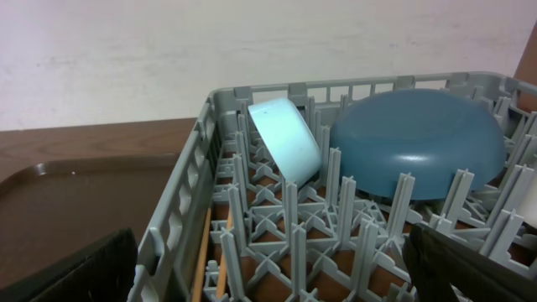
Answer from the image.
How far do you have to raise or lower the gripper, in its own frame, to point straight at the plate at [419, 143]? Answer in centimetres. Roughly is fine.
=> Down: 4 centimetres.
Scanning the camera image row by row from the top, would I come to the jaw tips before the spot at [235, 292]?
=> Yes.
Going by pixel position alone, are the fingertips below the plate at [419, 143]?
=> Yes.
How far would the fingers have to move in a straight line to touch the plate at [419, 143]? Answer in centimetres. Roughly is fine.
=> 24 centimetres.
